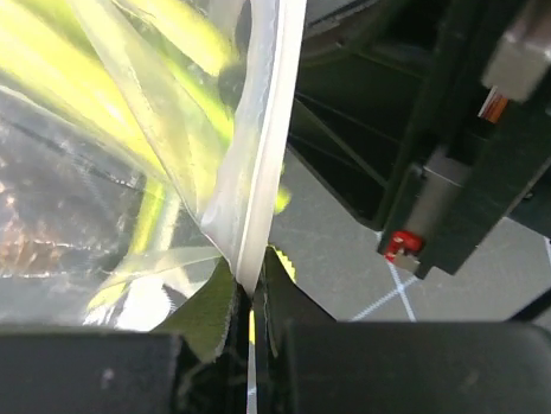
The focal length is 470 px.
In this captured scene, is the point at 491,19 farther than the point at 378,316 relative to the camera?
No

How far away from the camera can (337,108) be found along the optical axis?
0.471 ft

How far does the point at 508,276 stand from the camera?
11.60 inches

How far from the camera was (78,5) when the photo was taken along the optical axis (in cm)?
16.9

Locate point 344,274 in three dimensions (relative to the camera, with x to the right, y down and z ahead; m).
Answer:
(0.036, 0.035, 0.247)

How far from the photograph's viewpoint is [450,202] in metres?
0.106

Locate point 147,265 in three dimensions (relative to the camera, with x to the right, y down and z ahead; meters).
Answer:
(-0.057, 0.026, 0.206)

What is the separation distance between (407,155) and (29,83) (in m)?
0.142

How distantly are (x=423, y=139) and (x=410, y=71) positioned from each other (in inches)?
0.64

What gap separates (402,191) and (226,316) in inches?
2.14

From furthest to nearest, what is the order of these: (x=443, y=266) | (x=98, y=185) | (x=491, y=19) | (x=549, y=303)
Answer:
(x=549, y=303)
(x=98, y=185)
(x=443, y=266)
(x=491, y=19)

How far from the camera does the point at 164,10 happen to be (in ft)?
0.583

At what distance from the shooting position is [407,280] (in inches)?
10.39

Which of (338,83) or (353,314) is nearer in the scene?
(338,83)

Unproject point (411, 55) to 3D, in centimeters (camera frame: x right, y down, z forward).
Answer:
(3.1, -3.4, 10.5)

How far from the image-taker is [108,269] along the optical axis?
20.2cm

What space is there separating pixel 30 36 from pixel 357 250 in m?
0.177

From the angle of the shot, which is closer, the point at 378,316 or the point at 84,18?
the point at 84,18

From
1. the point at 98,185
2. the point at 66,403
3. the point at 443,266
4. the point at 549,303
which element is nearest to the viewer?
the point at 66,403

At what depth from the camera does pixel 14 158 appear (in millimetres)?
179

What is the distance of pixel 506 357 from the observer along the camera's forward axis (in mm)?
34
